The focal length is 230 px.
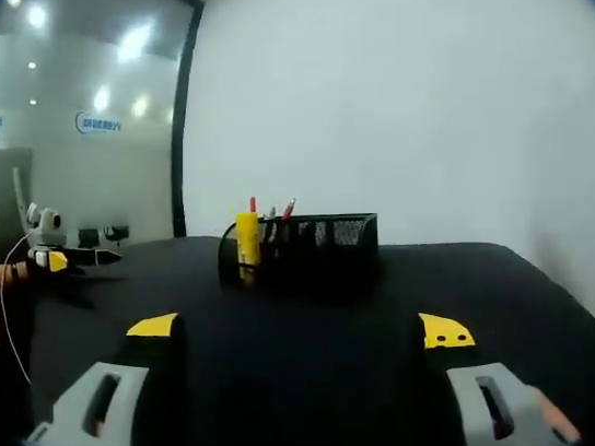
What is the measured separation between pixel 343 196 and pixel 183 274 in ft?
1.47

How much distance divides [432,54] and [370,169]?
15.52 inches

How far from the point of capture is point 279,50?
26.41 inches

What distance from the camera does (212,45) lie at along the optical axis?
2.823 feet

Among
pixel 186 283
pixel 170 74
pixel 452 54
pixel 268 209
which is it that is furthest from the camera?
pixel 170 74

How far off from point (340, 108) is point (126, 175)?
90.4 cm

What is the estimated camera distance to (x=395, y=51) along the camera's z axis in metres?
0.48

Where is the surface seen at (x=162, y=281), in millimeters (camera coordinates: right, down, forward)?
(-231, 102, 340)

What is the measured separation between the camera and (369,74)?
0.53 meters

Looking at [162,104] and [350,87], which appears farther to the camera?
[162,104]

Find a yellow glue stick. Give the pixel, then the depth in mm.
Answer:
[247,241], 329 mm

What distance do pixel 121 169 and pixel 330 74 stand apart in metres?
0.91

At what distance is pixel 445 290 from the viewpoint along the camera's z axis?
23.7cm

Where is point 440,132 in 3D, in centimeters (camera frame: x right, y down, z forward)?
(35.3, -22.0, 46.2)

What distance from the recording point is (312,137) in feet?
2.13

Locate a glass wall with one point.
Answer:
(63, 115)

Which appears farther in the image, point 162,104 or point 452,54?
point 162,104

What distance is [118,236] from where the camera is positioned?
0.77 metres

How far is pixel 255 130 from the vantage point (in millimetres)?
756
